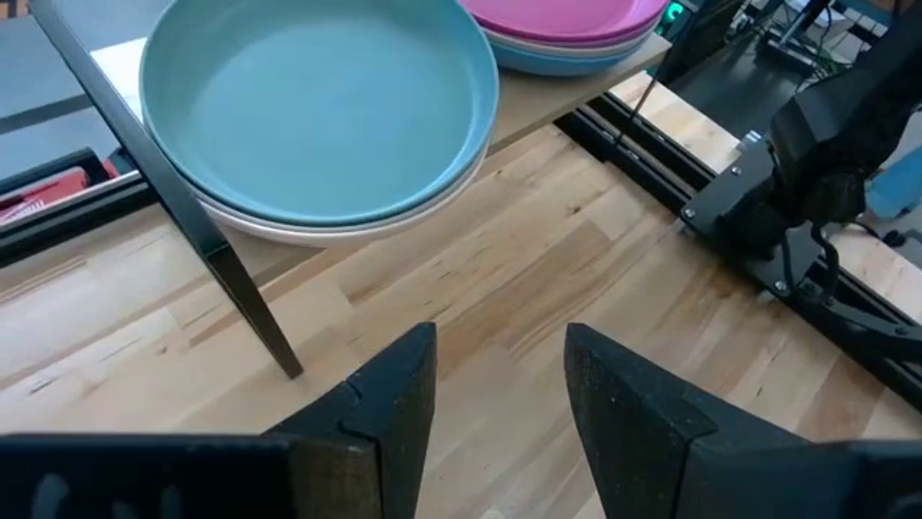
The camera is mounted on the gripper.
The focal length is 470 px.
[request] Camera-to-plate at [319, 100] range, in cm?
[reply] Approx. 26.6 cm
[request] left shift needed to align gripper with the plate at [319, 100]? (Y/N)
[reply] Y
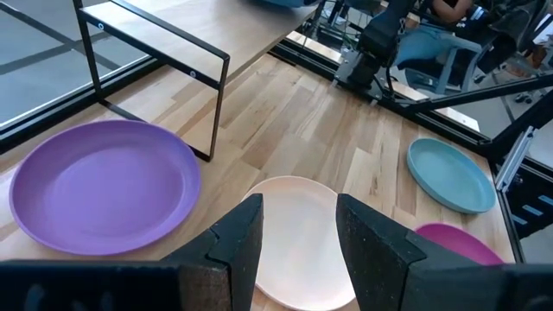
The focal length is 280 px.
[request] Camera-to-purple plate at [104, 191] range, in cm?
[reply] Approx. 34.2 cm
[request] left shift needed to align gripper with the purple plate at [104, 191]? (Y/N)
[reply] Y
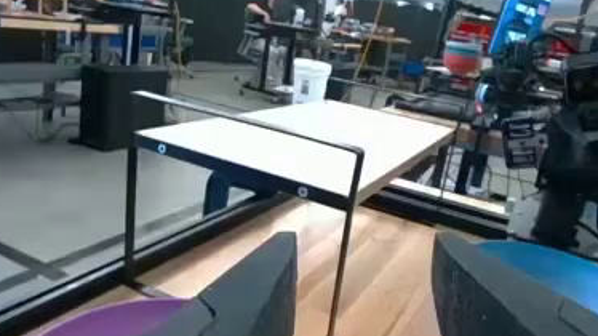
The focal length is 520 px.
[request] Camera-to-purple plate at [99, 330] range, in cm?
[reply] Approx. 37.8 cm
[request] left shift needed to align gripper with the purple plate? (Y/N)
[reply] Y
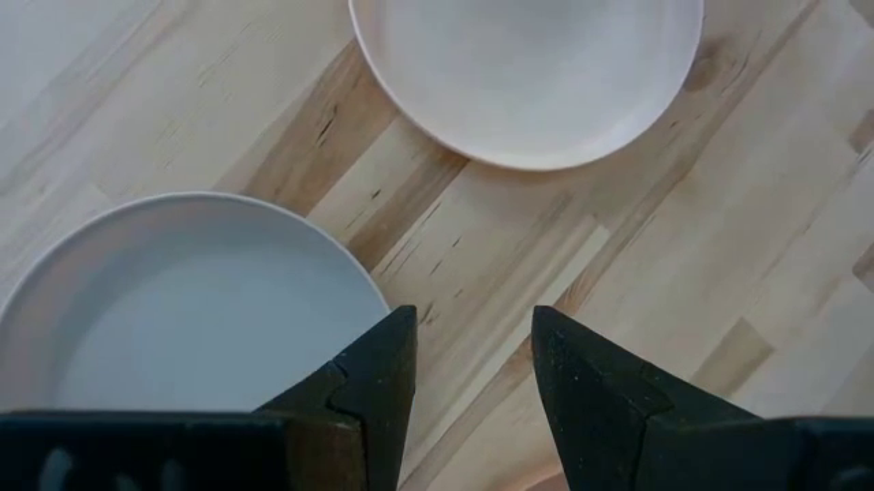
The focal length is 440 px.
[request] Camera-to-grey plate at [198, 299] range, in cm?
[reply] Approx. 22.1 cm
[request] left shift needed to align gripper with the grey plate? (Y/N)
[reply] Y
